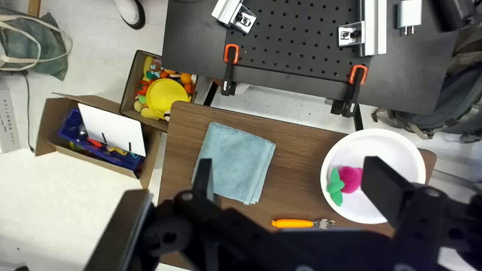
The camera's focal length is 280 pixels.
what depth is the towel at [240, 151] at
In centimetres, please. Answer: about 62.5 centimetres
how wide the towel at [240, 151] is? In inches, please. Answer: about 6.5 inches
